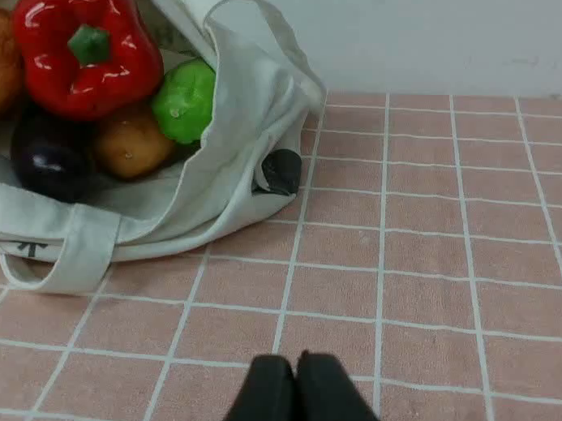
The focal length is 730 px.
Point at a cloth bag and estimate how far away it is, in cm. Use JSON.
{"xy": [232, 181], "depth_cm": 41.5}
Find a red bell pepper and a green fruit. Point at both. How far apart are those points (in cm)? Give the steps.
Red bell pepper: at (84, 68), depth: about 40.6 cm
Green fruit: at (186, 100), depth: about 42.9 cm
Gap across the image: about 5.6 cm
Depth gap = 42.9 - 40.6 = 2.3 cm
Distance = sqrt(gap across the image^2 + depth gap^2) = sqrt(5.6^2 + 2.3^2) = 6.1 cm
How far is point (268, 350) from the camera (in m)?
0.35
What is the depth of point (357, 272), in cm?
40.3
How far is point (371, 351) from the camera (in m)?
0.35
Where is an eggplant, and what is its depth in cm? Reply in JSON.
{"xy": [50, 156], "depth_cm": 39.7}
